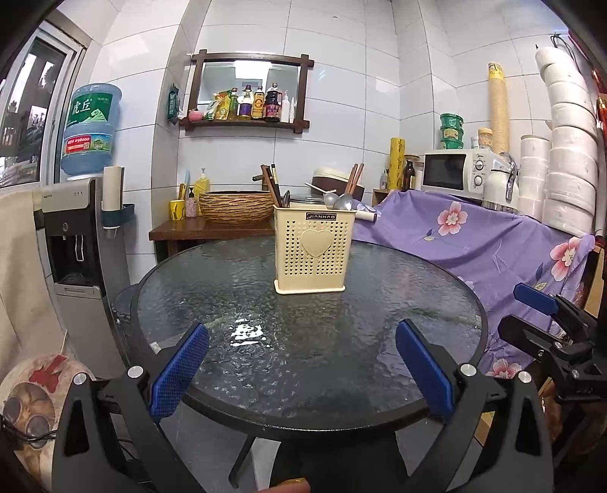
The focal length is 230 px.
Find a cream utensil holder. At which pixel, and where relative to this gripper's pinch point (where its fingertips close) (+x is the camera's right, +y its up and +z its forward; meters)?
[310,253], offset (0.013, 0.039, 0.274)

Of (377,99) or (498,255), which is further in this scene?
(377,99)

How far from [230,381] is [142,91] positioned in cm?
118.7

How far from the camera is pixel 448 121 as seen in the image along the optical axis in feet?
3.108

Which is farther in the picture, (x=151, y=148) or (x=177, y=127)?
(x=177, y=127)

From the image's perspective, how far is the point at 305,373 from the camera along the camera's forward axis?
0.238m

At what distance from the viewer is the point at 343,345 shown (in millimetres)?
290

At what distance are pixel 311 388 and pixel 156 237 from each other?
92.1cm

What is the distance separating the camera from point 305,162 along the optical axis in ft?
4.476

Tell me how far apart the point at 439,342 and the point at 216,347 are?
12.38 inches

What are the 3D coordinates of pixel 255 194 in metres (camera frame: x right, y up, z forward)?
(-0.205, 0.262, 0.965)

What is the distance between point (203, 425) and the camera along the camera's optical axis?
690mm

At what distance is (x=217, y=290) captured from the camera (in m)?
0.420

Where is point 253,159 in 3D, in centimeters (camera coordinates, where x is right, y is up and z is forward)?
(-29.7, 57.2, 128.2)

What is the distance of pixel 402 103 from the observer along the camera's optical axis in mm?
1330

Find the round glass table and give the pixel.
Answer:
(379,310)

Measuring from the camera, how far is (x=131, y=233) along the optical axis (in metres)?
0.862

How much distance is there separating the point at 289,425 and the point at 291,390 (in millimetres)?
49

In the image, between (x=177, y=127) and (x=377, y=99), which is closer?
(x=177, y=127)
